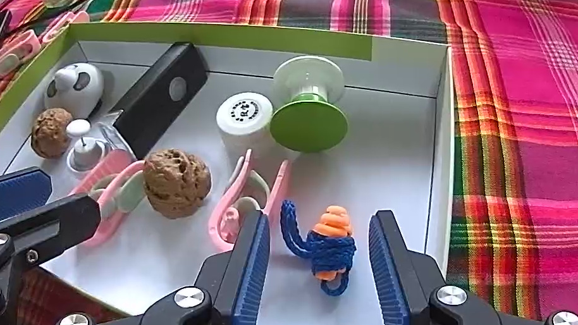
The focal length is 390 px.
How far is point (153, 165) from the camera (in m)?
0.147
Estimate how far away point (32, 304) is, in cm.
13.1
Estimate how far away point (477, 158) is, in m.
0.173
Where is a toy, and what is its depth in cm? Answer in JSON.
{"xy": [330, 247], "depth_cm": 13.1}
